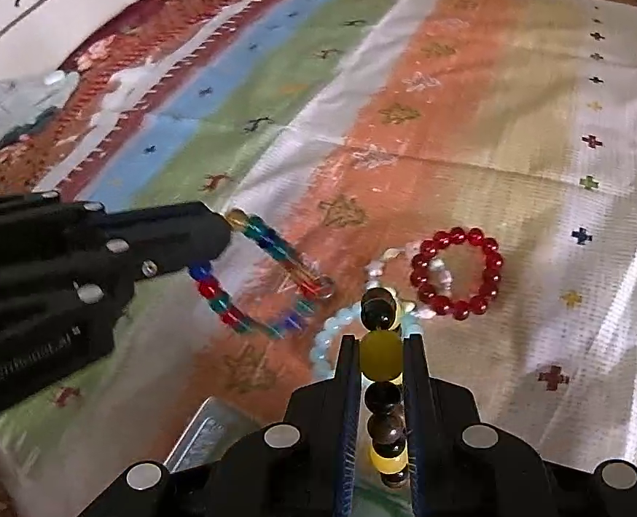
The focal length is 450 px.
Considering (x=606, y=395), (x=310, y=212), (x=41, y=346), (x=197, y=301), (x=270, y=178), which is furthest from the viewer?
(x=270, y=178)

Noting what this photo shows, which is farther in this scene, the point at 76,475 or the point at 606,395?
the point at 76,475

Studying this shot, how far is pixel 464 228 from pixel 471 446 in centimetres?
27.3

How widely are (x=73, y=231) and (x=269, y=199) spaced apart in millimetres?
259

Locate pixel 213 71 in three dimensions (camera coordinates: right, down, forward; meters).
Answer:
(-0.155, -0.258, 0.580)

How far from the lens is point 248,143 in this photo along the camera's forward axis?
450mm

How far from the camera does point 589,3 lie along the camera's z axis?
497 mm

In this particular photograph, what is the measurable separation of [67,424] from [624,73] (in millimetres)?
647

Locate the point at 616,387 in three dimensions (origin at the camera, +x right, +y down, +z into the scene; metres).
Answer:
(0.179, 0.082, 0.221)

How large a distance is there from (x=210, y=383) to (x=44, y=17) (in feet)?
3.157

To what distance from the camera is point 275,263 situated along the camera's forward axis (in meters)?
0.348

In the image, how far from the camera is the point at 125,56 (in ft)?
2.346

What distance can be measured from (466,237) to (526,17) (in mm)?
399

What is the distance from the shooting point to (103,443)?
0.934 ft

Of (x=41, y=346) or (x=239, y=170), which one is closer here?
(x=41, y=346)

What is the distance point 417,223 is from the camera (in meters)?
0.340

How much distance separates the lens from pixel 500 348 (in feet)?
0.867

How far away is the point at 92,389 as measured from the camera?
1.040 ft

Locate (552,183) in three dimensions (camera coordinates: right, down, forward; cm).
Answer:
(18.8, -6.1, 32.5)

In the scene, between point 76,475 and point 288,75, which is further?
point 288,75

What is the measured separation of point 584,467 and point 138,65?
0.806m

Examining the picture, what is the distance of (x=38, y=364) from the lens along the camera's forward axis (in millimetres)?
91

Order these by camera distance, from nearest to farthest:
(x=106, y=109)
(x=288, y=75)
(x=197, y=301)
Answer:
(x=197, y=301) < (x=288, y=75) < (x=106, y=109)
